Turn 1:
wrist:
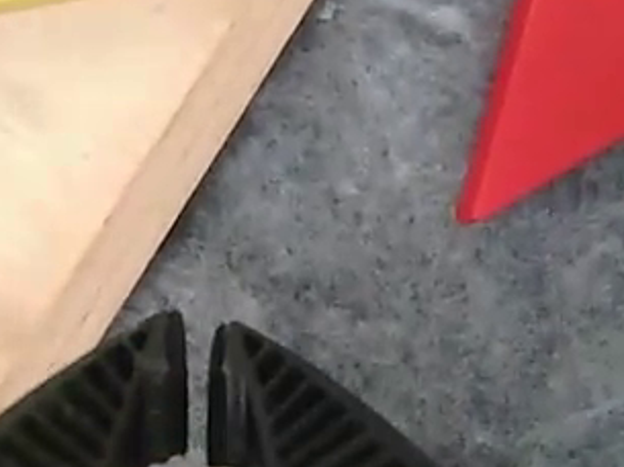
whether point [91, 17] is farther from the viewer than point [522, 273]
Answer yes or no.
No.
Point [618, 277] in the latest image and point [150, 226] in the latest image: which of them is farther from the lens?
point [618, 277] in the latest image
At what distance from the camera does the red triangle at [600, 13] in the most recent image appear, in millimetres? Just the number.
185
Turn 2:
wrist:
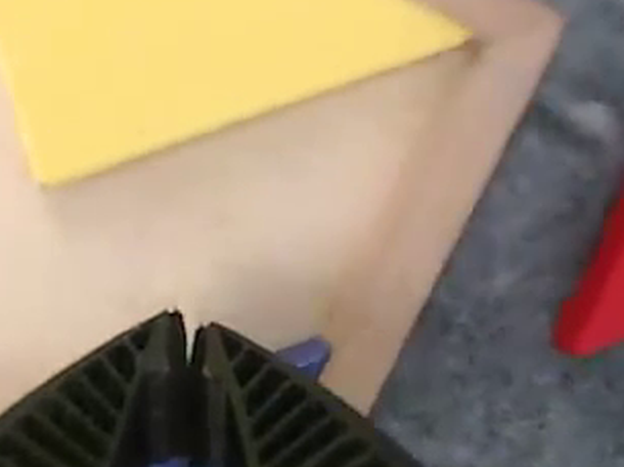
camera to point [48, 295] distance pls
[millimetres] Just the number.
142
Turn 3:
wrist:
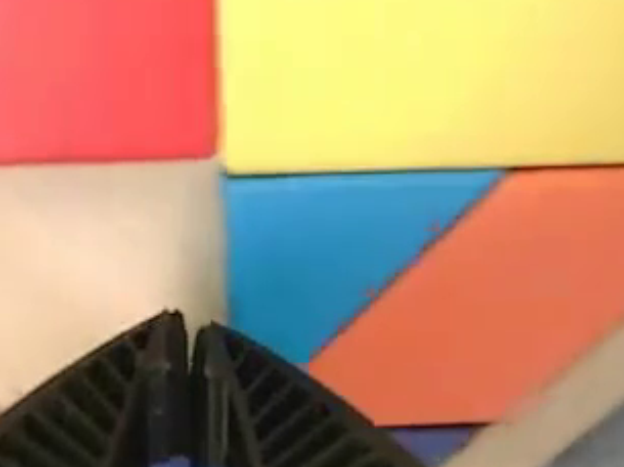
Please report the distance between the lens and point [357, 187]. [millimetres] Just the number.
114
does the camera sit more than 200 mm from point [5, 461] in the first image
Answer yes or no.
No.
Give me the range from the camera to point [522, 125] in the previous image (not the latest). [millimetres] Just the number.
159
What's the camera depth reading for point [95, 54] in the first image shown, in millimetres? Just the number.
164
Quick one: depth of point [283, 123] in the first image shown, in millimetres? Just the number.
177
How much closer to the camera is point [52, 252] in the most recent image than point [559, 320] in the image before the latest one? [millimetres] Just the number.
46
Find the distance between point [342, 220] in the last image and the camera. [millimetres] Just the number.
115
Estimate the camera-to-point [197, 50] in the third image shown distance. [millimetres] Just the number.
106
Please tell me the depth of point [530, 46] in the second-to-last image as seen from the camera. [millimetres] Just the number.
149
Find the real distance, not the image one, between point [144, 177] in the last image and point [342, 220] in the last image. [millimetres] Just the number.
26
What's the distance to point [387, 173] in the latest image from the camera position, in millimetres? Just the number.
114
